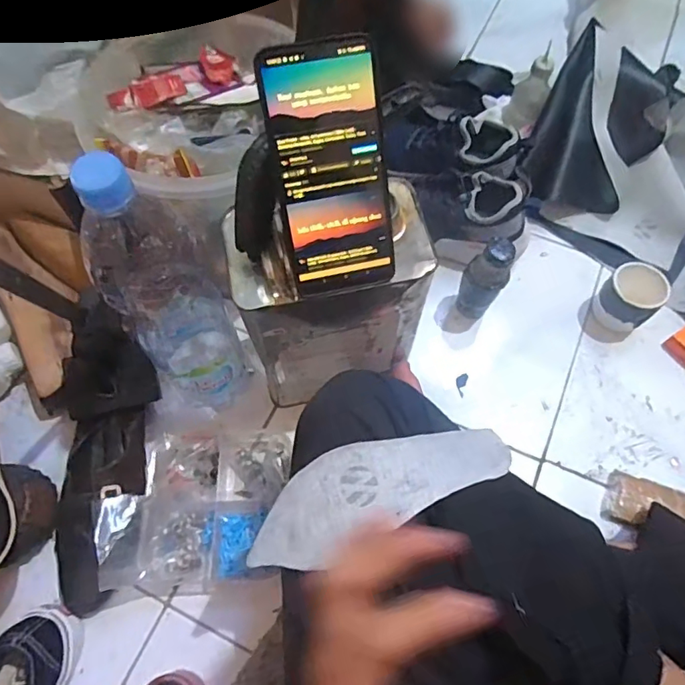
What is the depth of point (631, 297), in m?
0.591
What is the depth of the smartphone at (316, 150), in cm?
36.1
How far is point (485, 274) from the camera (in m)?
0.585
